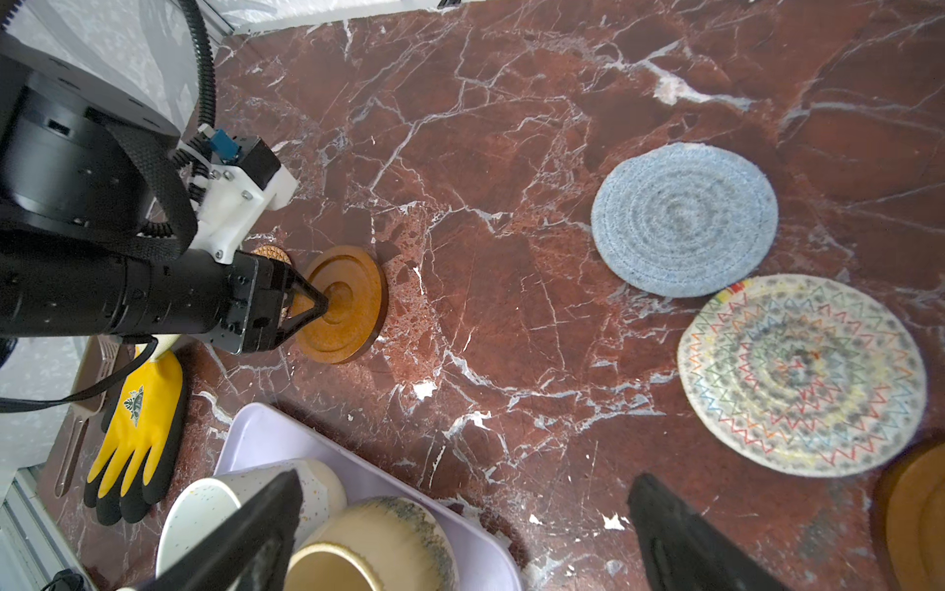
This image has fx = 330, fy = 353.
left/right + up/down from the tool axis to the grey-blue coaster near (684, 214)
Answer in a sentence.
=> Move 157 mm right and 32 mm up.
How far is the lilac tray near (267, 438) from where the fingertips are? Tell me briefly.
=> Roughly 311 mm.
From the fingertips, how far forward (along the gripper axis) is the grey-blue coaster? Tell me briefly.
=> 165 mm.
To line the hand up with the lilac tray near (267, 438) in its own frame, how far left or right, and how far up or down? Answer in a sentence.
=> The gripper should go 187 mm left and 176 mm down.
